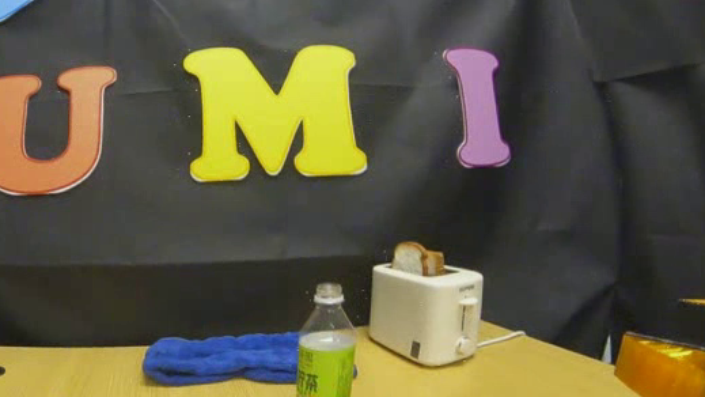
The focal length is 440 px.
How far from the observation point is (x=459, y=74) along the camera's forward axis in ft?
2.95

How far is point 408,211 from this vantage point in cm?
85.4

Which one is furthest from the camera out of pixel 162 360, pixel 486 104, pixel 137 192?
pixel 486 104

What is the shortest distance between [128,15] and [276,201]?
52.6 cm

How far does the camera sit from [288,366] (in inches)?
23.25

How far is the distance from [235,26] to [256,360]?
701 mm

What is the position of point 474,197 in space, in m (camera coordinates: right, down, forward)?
(0.268, -0.006, 0.914)

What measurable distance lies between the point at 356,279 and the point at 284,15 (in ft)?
2.01

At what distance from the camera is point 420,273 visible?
0.72 m

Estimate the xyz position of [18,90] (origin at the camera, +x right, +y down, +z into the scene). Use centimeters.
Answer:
(-62.2, -26.6, 64.0)

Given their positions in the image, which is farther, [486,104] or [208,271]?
[486,104]

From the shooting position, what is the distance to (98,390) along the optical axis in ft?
1.56

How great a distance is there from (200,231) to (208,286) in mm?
112

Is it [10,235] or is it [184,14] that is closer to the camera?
[10,235]

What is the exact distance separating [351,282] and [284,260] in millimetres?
140

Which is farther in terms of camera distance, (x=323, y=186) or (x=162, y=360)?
(x=323, y=186)

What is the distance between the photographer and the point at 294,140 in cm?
80.0

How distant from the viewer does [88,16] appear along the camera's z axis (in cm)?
70.6

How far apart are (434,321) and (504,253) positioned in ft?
1.31

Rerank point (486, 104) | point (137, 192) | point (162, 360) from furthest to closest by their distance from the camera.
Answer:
point (486, 104)
point (137, 192)
point (162, 360)

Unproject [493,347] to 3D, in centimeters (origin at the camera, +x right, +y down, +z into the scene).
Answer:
(28.1, 28.5, 73.0)

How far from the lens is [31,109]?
64.7 cm

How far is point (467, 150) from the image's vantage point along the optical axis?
890 millimetres
